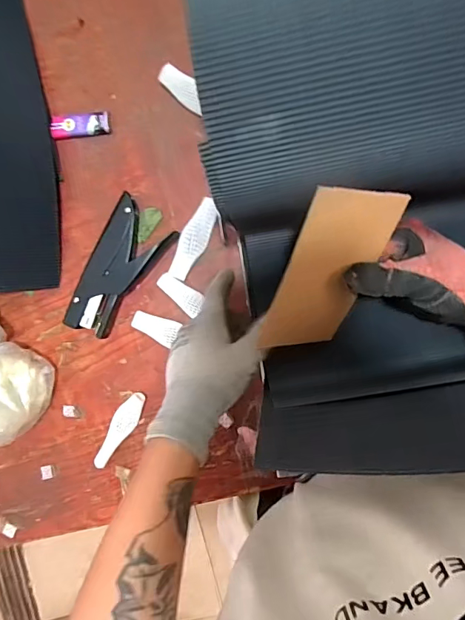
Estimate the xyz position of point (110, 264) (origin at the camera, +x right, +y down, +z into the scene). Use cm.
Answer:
(-12.9, -4.8, 46.7)

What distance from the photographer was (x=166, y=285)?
466mm

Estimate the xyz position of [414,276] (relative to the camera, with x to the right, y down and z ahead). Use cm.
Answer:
(12.7, -2.4, 30.8)

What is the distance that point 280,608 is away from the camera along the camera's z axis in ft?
0.772

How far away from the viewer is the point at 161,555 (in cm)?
31.4

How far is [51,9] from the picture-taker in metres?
0.490

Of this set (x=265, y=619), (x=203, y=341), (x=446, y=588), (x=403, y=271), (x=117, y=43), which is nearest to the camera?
(x=446, y=588)

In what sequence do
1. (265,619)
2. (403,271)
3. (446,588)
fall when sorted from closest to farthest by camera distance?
(446,588), (265,619), (403,271)

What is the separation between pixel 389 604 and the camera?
0.693ft

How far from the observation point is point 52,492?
512 millimetres

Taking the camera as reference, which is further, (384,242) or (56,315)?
(56,315)

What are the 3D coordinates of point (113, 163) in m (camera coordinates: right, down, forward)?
(-0.131, -0.161, 0.483)

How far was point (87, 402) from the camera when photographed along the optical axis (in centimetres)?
49.7

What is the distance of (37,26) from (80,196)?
19.7 cm

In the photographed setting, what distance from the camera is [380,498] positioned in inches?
11.02

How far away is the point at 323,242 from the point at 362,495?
17.0 centimetres

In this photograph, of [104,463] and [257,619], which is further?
[104,463]

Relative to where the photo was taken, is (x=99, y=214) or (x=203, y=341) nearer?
(x=203, y=341)

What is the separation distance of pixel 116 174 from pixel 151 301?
0.145 metres

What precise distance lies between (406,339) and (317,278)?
144mm

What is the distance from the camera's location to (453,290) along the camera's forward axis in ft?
1.022

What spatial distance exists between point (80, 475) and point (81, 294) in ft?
0.690

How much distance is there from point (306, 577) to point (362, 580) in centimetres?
3.7
